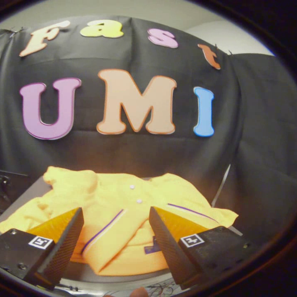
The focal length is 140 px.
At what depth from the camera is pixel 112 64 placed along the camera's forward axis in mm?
441

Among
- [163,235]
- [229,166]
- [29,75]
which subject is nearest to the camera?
[163,235]

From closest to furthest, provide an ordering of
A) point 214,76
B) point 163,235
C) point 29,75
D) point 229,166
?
point 163,235, point 29,75, point 214,76, point 229,166

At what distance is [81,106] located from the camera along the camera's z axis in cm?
45.2

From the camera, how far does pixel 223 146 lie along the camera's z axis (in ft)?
2.30

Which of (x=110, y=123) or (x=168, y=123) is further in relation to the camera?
(x=168, y=123)

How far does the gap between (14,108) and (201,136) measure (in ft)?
3.01

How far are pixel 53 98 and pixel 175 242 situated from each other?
60.6 centimetres

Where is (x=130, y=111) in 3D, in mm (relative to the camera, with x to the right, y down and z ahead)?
(-65, -166, 507)

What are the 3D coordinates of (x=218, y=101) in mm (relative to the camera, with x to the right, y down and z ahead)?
(406, -296, 637)

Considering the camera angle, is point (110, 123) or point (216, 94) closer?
point (110, 123)

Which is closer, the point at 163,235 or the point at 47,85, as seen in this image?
the point at 163,235

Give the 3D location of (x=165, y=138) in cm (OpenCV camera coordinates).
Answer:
(7.6, -4.8, 58.6)

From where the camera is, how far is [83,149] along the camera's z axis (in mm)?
501

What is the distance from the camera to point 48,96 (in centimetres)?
40.1

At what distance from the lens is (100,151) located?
52.2 centimetres

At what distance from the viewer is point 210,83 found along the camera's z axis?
0.60 metres

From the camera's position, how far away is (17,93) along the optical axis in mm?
338

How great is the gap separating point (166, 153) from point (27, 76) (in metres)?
0.77

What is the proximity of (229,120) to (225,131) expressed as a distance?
0.08 meters

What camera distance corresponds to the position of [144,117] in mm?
529

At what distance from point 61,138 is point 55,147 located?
5.5cm

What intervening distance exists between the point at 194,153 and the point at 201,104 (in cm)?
27.6
